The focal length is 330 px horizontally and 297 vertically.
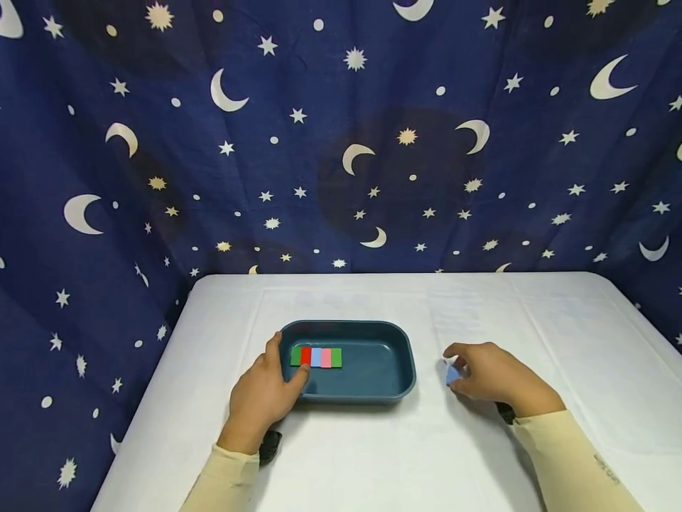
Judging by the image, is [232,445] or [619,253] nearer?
[232,445]

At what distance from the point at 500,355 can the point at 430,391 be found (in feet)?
0.471

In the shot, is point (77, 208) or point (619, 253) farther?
point (619, 253)

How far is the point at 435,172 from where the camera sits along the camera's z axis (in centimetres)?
64.7

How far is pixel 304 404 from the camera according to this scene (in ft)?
1.902

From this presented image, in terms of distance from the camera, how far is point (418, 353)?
65.9 cm

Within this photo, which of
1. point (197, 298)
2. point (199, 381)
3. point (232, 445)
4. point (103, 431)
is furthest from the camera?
point (197, 298)

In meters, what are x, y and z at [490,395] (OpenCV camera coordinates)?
(0.214, 0.223, 0.497)

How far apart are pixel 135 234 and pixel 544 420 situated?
0.731 m

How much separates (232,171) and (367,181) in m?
0.259

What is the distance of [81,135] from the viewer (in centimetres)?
48.0

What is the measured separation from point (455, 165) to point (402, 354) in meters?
0.400

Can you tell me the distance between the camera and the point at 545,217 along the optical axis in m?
0.740

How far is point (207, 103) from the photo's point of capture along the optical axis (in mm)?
530

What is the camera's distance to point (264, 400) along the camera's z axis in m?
0.483

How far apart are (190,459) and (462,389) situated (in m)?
0.456

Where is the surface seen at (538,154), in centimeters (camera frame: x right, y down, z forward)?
(35.7, -20.5, 63.3)

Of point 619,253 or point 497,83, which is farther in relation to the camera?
point 619,253

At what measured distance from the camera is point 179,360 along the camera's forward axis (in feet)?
2.093

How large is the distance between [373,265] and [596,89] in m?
0.531

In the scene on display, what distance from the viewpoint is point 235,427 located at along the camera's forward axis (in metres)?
0.453

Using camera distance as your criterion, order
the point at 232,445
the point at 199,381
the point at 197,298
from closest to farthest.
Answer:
the point at 232,445 < the point at 199,381 < the point at 197,298

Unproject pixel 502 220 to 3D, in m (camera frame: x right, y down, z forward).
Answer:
(0.341, -0.083, 0.732)
